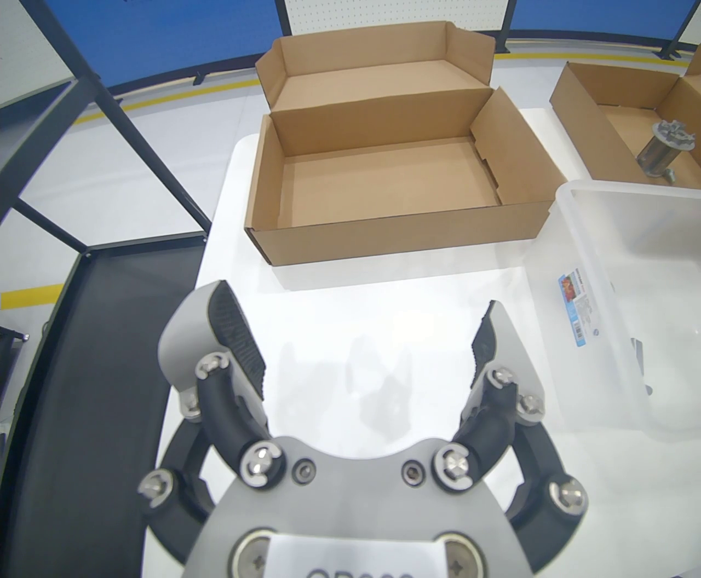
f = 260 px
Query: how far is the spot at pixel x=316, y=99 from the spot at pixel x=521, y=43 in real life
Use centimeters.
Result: 215.3 centimeters
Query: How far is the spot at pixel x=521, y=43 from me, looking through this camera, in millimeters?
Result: 1549 millimeters
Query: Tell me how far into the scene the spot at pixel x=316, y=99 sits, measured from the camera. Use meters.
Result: 0.357 meters
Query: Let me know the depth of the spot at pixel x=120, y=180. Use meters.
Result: 1.202 meters
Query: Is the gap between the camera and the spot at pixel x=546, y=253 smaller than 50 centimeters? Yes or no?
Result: Yes
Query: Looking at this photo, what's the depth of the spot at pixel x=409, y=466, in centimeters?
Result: 6.3 centimeters
